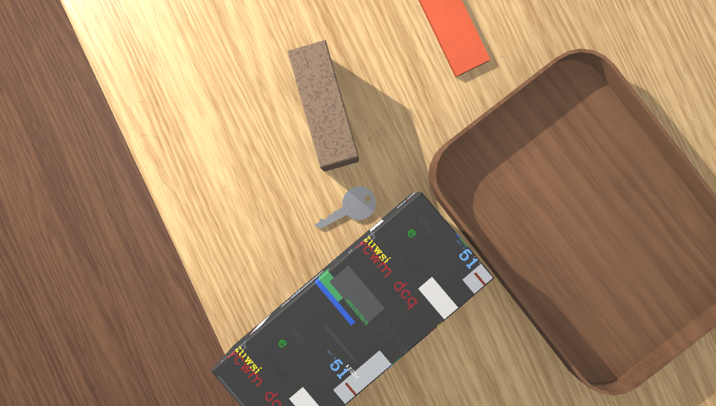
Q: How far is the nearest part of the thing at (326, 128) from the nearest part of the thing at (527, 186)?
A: 4.5 cm
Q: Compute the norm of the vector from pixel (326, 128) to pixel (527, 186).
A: 13.6 cm
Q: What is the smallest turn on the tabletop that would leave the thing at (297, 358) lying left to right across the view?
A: 40 degrees
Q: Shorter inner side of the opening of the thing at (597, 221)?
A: 12.9 cm
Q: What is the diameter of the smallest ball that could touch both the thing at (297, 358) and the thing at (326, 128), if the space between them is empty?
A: 3.7 cm
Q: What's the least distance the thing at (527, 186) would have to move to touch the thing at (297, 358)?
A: 0.7 cm
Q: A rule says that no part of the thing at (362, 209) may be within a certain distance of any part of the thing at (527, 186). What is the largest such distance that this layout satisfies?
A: 3.6 cm
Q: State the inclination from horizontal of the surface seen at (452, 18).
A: 0 degrees
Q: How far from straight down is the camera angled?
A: 0 degrees
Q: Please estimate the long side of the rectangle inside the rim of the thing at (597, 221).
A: 18.3 cm
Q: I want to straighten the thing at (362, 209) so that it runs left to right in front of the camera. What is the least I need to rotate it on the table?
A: 45 degrees
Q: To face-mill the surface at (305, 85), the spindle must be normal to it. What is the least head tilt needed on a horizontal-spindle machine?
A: 90 degrees
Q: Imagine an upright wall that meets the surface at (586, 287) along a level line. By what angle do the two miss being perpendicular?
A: 0 degrees
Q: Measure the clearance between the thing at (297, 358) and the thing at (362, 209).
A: 0.6 cm
